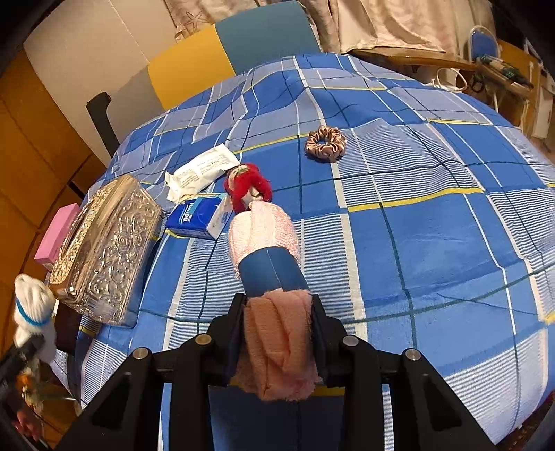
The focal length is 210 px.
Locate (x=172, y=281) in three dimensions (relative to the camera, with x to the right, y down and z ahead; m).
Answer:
(-0.111, 0.042, 0.208)

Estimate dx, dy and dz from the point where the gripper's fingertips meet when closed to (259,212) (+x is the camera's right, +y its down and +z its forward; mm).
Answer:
(-12, -56, 8)

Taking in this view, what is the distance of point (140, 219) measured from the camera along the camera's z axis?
22.1 centimetres

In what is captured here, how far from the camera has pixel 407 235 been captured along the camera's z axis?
6.02 inches

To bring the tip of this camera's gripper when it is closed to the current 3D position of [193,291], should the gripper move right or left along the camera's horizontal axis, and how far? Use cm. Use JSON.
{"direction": "left", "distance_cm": 8.3}

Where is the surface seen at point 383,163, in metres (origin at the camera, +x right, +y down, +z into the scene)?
(0.122, -0.089, 0.207)

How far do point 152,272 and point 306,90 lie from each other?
407 millimetres

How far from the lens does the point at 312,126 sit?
29.5 centimetres

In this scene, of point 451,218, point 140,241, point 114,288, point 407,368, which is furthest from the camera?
point 140,241

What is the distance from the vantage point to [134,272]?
20.1 centimetres

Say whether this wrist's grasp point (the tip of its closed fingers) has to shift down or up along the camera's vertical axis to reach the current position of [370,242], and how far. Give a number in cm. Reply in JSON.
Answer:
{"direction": "up", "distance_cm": 3.6}

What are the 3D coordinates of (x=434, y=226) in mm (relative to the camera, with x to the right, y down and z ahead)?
(136, -14, 147)

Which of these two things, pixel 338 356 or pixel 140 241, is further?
pixel 140 241

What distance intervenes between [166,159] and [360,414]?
53.9 centimetres

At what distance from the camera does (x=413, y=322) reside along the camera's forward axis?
11.6cm

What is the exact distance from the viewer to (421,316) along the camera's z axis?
115mm

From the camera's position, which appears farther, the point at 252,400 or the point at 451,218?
the point at 451,218

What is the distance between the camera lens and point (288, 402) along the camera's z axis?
11.4cm

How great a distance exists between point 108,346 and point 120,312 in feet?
0.266

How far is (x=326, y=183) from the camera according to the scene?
0.219 metres

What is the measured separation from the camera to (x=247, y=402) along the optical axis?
0.396ft

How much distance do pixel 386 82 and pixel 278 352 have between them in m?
0.534

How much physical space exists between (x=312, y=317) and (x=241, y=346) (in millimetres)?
36

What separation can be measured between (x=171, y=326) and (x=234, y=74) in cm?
93.2

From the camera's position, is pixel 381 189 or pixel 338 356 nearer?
pixel 338 356

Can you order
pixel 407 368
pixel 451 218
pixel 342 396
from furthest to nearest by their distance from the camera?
1. pixel 451 218
2. pixel 342 396
3. pixel 407 368

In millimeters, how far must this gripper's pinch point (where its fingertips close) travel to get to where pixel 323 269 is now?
53
